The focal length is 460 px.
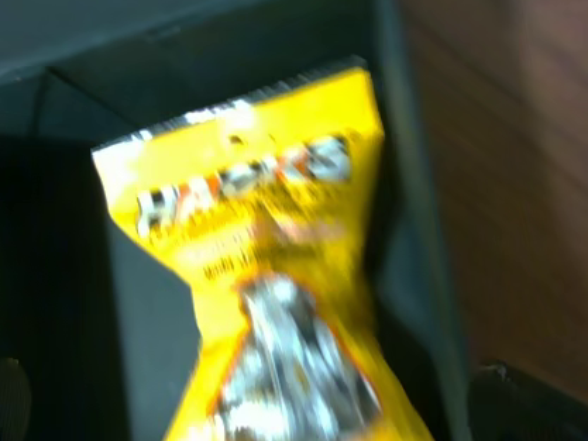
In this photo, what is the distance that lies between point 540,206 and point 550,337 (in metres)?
0.052

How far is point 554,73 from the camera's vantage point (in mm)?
197

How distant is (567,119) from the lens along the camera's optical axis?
195 mm

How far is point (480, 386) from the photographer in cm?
9.4

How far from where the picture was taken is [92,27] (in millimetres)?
152

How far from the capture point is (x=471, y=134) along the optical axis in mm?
201

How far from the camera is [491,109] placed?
0.656 feet

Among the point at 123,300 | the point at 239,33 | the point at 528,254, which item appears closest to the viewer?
the point at 239,33

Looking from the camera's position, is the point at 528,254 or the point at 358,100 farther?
the point at 528,254

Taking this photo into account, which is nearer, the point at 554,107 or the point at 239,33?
the point at 239,33

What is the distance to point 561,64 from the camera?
0.645 ft

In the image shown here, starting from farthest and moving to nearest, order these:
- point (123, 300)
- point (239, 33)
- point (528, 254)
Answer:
point (123, 300)
point (528, 254)
point (239, 33)

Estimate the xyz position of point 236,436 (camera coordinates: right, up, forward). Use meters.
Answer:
(-0.021, -0.078, 0.162)

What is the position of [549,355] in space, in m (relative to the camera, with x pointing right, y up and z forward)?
(0.099, -0.053, 0.188)

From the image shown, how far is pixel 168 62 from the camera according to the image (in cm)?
16.6

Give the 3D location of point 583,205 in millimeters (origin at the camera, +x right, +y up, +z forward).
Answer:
(112, 6, 191)

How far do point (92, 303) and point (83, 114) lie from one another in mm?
95

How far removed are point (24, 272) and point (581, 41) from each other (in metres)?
0.270

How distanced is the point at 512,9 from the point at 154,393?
0.234 metres

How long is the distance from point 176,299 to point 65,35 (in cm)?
12.3

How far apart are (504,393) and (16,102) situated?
0.608 ft

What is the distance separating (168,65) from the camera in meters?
0.168
